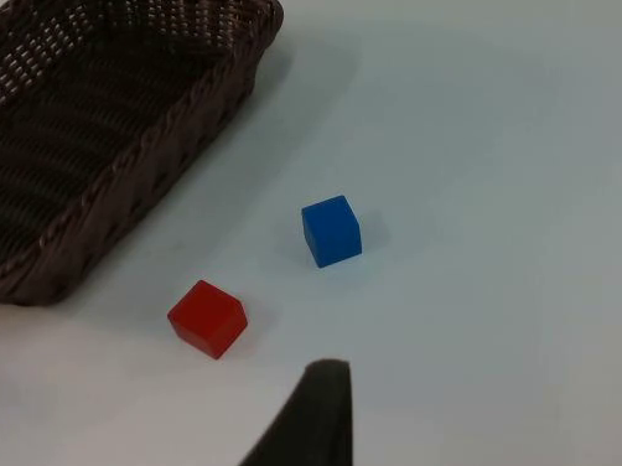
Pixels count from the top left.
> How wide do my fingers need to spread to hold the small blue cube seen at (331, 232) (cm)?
3.4
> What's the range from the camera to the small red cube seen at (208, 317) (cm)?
42.2
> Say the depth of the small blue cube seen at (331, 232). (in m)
0.455
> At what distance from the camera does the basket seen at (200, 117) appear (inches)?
19.0
